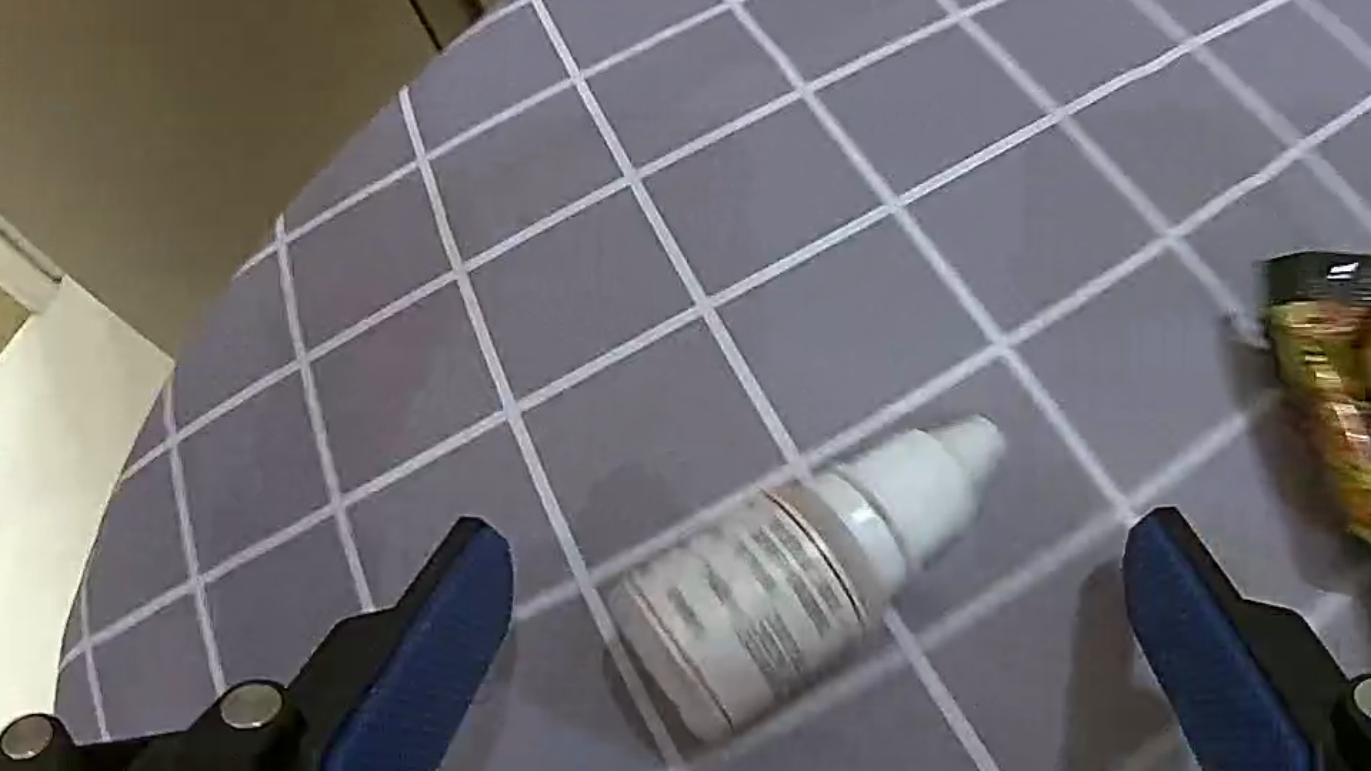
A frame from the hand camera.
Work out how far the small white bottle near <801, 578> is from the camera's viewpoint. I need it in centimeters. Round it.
11 centimeters from the camera.
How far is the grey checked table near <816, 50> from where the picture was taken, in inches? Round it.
The depth is 7 inches.
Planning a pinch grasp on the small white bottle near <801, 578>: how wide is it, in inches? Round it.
It's about 1 inch across.
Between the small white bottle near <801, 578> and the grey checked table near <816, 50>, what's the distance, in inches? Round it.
They're about 4 inches apart.
